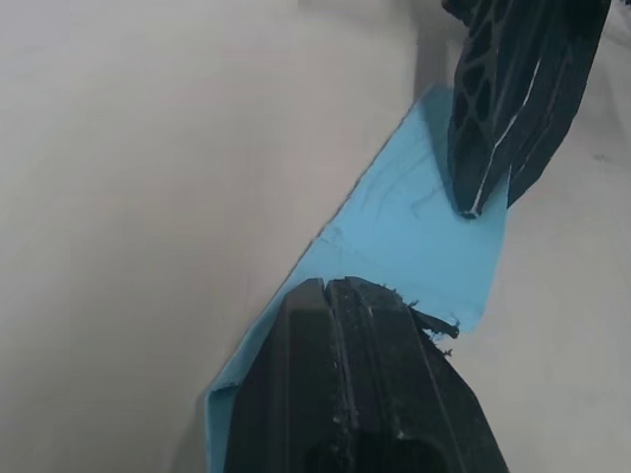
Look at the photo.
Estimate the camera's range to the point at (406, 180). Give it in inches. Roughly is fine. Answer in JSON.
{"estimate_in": 5}
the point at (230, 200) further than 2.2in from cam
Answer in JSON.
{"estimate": true}
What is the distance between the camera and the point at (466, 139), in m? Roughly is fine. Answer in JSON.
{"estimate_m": 0.12}
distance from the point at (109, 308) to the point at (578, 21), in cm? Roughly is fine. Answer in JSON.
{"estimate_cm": 13}
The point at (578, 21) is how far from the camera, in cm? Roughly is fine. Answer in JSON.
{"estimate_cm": 12}
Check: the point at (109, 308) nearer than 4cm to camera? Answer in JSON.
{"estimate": false}
